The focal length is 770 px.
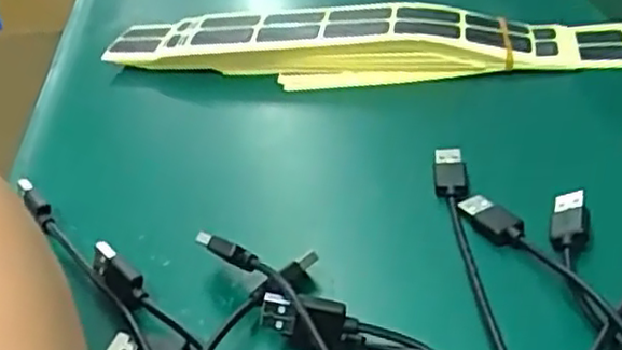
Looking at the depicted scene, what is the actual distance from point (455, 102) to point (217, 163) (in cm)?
15.9

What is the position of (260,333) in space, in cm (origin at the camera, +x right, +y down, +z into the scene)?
(-1.9, 5.9, 28.6)

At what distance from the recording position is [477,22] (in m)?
0.436

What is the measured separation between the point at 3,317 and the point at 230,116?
24.4cm

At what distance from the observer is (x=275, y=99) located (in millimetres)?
431

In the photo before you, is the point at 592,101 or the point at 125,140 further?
the point at 125,140

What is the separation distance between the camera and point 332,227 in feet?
1.731

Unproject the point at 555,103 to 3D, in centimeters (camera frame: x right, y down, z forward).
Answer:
(13.9, -4.0, 43.5)

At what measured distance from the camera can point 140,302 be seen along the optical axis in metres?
0.294

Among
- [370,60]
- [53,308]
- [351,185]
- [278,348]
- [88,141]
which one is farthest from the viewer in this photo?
[88,141]

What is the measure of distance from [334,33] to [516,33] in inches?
4.05

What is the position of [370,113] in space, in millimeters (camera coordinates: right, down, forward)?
(34, -35, 438)

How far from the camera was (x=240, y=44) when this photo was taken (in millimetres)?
436

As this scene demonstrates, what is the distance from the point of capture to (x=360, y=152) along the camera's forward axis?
18.22 inches

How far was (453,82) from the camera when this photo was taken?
42.7cm

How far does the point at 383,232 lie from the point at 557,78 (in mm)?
158

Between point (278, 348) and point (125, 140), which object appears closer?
point (278, 348)

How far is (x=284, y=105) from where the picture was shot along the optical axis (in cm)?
43.0

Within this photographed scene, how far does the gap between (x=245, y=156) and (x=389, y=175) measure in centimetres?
9.1

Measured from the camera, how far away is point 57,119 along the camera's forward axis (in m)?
0.560

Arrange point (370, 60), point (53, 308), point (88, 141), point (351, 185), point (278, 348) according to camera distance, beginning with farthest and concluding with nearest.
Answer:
1. point (88, 141)
2. point (351, 185)
3. point (370, 60)
4. point (278, 348)
5. point (53, 308)

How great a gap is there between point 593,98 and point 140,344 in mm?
290

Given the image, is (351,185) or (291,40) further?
(351,185)
